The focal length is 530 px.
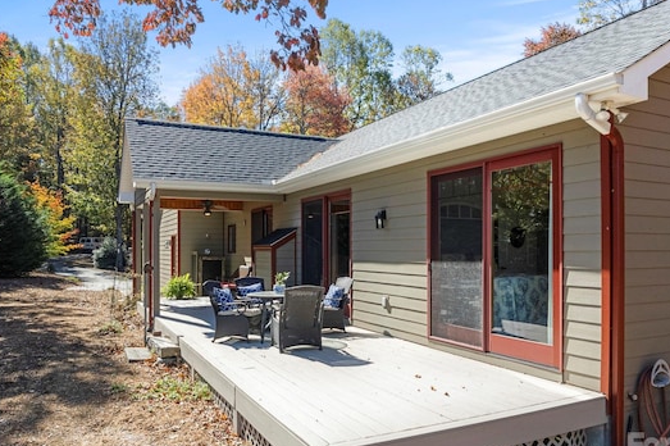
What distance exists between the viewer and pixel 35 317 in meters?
10.1

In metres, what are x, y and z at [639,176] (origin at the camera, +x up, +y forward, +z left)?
(0.36, 4.01, -2.33)

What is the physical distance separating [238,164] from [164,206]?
177cm

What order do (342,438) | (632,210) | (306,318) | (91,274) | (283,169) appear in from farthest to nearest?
1. (91,274)
2. (283,169)
3. (306,318)
4. (632,210)
5. (342,438)

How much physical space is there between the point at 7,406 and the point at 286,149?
763cm

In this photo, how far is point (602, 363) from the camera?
385 centimetres

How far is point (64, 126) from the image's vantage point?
29.7 metres

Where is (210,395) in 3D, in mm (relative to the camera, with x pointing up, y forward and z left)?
(-1743, 5375, 1255)

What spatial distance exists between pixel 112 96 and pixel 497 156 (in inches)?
864

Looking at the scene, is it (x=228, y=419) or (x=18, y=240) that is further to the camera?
(x=18, y=240)

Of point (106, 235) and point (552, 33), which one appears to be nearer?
point (552, 33)

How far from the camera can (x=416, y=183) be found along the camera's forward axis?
613 centimetres

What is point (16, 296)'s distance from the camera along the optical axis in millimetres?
13187

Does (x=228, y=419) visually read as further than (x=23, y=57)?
No

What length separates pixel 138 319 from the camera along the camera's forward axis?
33.3ft

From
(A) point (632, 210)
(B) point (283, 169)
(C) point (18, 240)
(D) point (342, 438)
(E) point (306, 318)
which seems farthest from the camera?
(C) point (18, 240)

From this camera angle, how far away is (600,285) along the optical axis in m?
3.90

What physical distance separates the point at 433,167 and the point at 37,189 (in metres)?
23.1

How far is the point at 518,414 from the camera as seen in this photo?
345 cm

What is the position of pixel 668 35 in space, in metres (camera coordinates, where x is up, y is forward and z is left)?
(1.42, 3.98, -2.52)

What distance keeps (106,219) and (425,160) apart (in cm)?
2201

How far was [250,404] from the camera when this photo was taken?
3957 mm

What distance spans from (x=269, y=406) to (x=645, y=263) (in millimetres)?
3009
